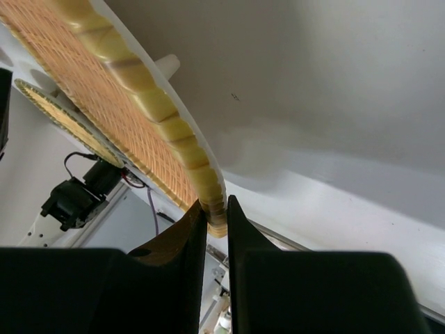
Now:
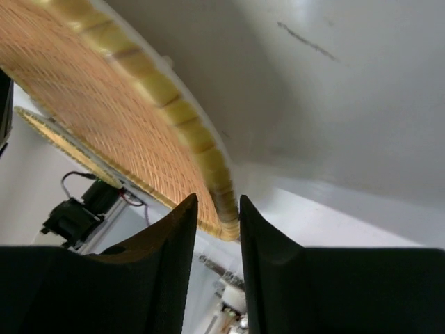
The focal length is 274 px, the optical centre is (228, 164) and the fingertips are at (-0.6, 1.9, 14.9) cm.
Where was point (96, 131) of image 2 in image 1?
[99, 105]
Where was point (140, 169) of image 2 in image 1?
[139, 149]
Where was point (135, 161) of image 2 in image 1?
[135, 141]
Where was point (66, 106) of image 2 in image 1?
[71, 75]
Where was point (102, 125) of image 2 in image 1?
[105, 100]
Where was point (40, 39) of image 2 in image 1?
out of view
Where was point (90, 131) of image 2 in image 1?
[93, 103]
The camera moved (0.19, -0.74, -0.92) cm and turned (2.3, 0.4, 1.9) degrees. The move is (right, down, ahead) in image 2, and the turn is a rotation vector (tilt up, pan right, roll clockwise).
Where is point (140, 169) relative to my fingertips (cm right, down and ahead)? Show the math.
Same point in image 1: (139, 149)
Lens distortion: small
With the camera's turn undone = (139, 149) rotated by (-2.3, -0.4, -1.9) degrees = (137, 163)
Parallax in y = 163 - 169 = -6 px, too small to triangulate
Depth by eye: about 24.1 cm
Right of the camera = (x - centre x) * depth / focal length = (140 - 228) * 24.1 / 274 = -7.7 cm
Down from the camera = (y - centre y) * depth / focal length = (169 - 164) * 24.1 / 274 = 0.4 cm
Offset = (right, down, depth) - fingertips = (-7.7, 0.4, 24.1) - (-0.6, 1.9, 14.9) = (-7.1, -1.5, 9.2) cm
Would the fingertips close on that exact spot? no
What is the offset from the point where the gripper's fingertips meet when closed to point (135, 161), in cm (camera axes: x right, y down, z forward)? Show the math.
Same point in image 1: (135, 141)
Lens distortion: small
With the camera's turn undone = (135, 141) rotated by (-2.3, -0.4, -1.9) degrees = (133, 155)
Parallax in y = 155 - 161 = -6 px, too small to triangulate
Depth by eye: about 23.3 cm
Right of the camera = (x - centre x) * depth / focal length = (135 - 228) * 23.3 / 274 = -7.9 cm
Down from the camera = (y - centre y) * depth / focal length = (161 - 164) * 23.3 / 274 = -0.3 cm
Offset = (right, down, depth) - fingertips = (-7.9, -0.3, 23.3) - (-0.6, 1.9, 14.9) = (-7.3, -2.2, 8.4) cm
Would the fingertips close on that exact spot? no
